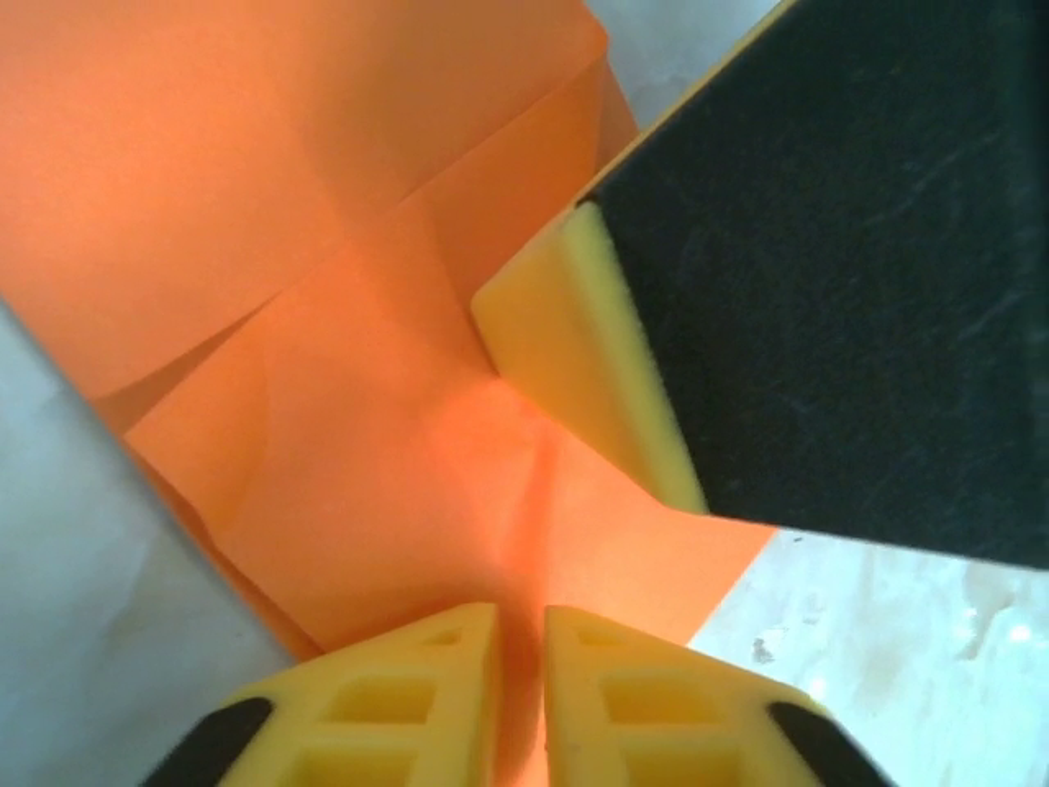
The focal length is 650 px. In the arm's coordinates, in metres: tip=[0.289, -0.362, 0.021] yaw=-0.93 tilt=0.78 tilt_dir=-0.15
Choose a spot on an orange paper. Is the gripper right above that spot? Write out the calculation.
Orange paper: pixel (264, 195)
Going straight down, the gripper lands at: (501, 626)
Offset right in the image: about -0.036 m
Offset up in the image: about 0.059 m
Image right, in the arm's axes = (cos(yaw), sin(yaw)) = (cos(-0.93), sin(-0.93)) = (0.598, -0.802)
Image up, in the arm's axes = (-sin(yaw), cos(yaw)) = (0.802, 0.598)
Move = offset right * image right + offset up * image up = -0.036 * (0.598, -0.802) + 0.059 * (0.802, 0.598) = (0.026, 0.064) m
Target = tip + move = (0.289, -0.362) + (0.026, 0.064) = (0.315, -0.298) m
Distance to move = sqrt(0.026^2 + 0.064^2) = 0.069 m
Lined up (within 0.02 m)? 0.069 >= 0.02, so no
